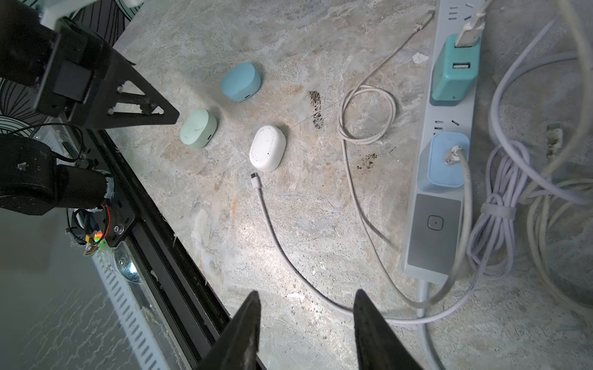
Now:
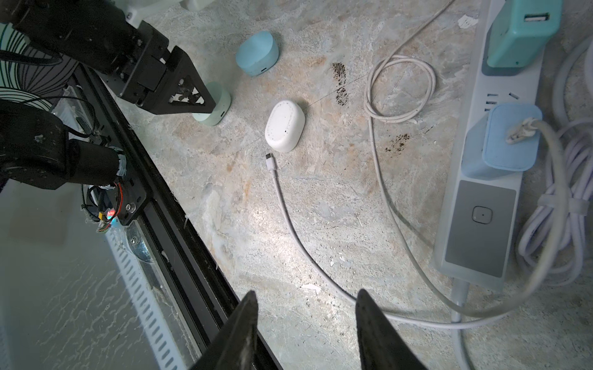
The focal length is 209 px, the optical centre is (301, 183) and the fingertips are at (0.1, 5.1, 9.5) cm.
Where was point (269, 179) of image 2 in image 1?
[254, 197]
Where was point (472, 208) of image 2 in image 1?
[427, 217]
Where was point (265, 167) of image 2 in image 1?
[250, 186]
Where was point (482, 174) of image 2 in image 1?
[433, 188]
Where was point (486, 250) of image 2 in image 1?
[440, 253]
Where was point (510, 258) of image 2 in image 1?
[463, 259]
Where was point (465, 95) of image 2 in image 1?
[420, 120]
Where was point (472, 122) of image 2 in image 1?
[423, 145]
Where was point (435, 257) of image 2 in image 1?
[401, 261]
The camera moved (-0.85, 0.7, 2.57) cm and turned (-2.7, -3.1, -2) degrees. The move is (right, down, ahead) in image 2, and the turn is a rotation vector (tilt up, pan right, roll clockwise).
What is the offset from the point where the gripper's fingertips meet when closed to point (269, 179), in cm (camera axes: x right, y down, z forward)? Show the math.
Match in image 1: (254, 197)
Lens distortion: small
Without the rotation = (254, 197) rotated by (2.7, 3.1, 2) degrees = (266, 186)
Parallax in y = 186 − 179 = 7 px, too small to triangulate
Estimated depth ≈ 27.4 cm
Right of the camera ≈ -4.3 cm
Down from the camera ≈ -0.4 cm
Offset = (right, down, depth) − fingertips = (-4.3, -0.4, 27.4) − (0.1, 5.1, 9.5) = (-4.4, -5.5, 17.9) cm
If I closed now, would that point be between the fingertips? no
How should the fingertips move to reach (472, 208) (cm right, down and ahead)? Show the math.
Match in image 1: (427, 217)
Lens distortion: small
Without the rotation = (427, 217) rotated by (2.7, 3.1, 2) degrees = (441, 213)
Parallax in x = 441 − 472 = -31 px
Pixels from centre = 441 − 301 = 140 px
Depth = (focal length × move right − pixels from centre × move ahead) ÷ parallax = (209 × (-0.85) − 140 × 2.57) ÷ (-31) = (-177.65 − 359.8) ÷ (-31) = -537.45 ÷ (-31) = 17.3 cm
Right of the camera = (x − centre x) × depth ÷ focal length = (472 − 301) × 17.3 ÷ 209 = 14.2 cm
Down from the camera = (y − centre y) × depth ÷ focal length = (208 − 183) × 17.3 ÷ 209 = 2.1 cm
Offset = (right, down, depth) − fingertips = (14.2, 2.1, 17.3) − (0.1, 5.1, 9.5) = (14.1, -3.0, 7.8) cm
If I closed now, would that point be between the fingertips? no
